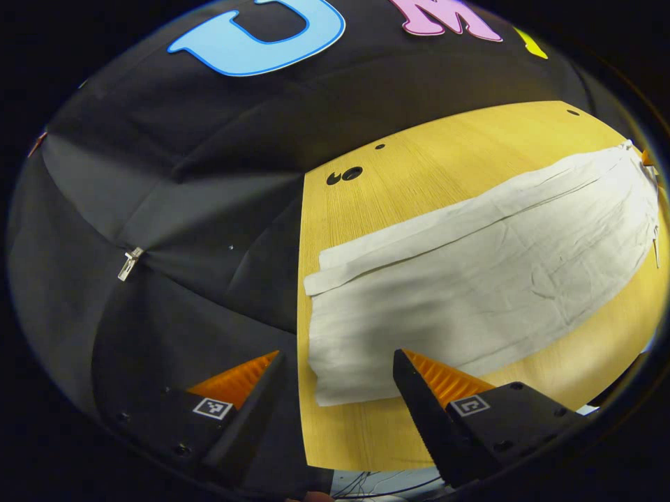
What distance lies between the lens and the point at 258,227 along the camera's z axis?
0.61m

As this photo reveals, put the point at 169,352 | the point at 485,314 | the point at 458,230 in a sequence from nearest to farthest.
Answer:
the point at 485,314 < the point at 458,230 < the point at 169,352

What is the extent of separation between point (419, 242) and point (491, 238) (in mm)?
103

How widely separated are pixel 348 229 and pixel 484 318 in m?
0.27

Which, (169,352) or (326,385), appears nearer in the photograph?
(326,385)

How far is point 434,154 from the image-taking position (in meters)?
0.40

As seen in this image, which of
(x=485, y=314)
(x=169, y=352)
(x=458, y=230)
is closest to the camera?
(x=485, y=314)

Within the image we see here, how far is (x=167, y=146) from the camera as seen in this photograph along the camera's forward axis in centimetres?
34.8

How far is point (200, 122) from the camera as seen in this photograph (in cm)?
34.1

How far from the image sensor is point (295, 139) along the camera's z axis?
1.558 ft

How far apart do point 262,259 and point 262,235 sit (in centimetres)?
8.2

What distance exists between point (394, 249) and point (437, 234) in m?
0.07

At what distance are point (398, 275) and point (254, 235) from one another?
46.3cm

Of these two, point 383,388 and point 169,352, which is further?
point 169,352

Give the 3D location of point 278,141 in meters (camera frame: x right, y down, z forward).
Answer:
(-0.137, -0.298, 0.465)

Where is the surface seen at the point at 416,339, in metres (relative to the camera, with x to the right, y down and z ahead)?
(0.092, 0.115, 0.224)

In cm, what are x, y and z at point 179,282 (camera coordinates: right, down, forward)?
(-42.3, 9.5, 49.4)

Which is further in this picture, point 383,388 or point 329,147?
point 329,147

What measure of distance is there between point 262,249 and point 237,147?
336mm

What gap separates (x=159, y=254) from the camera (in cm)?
45.8

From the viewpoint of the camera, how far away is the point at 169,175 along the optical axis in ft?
1.33

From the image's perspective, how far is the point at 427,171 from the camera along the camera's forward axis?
382mm

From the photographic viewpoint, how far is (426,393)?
0.270 ft
